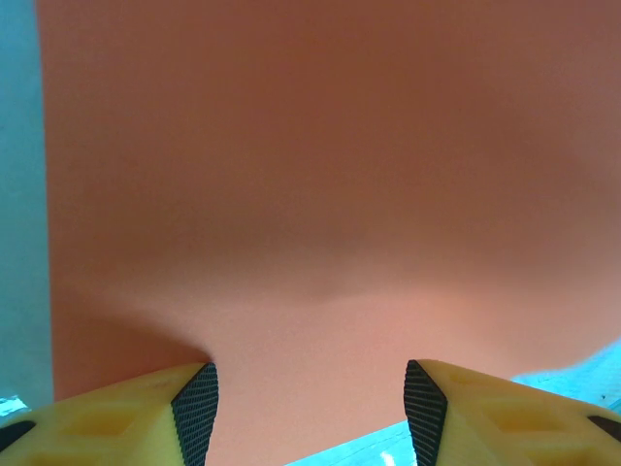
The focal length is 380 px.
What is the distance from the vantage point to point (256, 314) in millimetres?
89

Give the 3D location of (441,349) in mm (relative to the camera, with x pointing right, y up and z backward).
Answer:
(52, -44, -144)

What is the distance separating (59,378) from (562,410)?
0.299 feet

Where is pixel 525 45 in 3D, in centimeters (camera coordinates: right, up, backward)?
(5.2, 4.4, -8.8)

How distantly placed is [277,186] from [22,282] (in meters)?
0.047

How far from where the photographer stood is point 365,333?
114 millimetres

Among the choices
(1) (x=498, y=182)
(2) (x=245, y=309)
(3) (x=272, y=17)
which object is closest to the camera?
(3) (x=272, y=17)

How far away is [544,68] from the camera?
3.76 inches

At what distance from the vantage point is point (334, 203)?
0.085 metres

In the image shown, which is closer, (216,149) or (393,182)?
(216,149)

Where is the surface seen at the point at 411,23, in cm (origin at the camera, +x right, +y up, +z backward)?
(2.1, 4.1, -7.3)

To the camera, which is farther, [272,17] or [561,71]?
[561,71]

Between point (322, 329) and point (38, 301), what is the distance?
6.5 centimetres

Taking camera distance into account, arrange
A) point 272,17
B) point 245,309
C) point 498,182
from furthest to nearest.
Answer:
point 498,182
point 245,309
point 272,17

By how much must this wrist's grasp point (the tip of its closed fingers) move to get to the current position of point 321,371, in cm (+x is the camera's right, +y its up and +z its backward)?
(0.4, -0.5, -2.0)

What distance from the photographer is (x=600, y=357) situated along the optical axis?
27.9 centimetres

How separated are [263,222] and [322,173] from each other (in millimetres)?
16

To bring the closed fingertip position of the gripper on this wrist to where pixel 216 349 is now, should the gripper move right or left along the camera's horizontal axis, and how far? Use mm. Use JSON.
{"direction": "left", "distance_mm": 22}

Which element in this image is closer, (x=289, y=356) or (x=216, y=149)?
(x=216, y=149)

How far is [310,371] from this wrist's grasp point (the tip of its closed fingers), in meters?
0.018

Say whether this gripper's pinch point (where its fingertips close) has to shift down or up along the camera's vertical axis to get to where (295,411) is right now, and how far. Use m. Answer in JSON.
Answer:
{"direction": "down", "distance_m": 0.019}

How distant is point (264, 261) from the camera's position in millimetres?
83

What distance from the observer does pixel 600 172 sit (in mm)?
141

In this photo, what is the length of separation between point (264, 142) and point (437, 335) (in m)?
0.101

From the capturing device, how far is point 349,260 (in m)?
0.096

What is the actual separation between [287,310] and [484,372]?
0.131 metres

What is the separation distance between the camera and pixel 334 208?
0.282 ft
